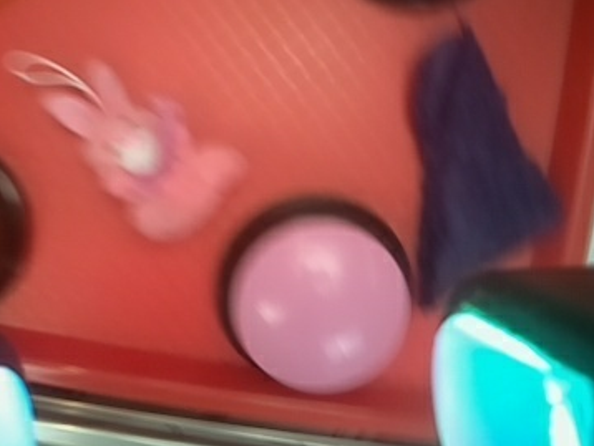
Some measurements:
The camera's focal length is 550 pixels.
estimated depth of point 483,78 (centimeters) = 25.4
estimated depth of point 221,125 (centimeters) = 24.6
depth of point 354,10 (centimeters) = 24.9
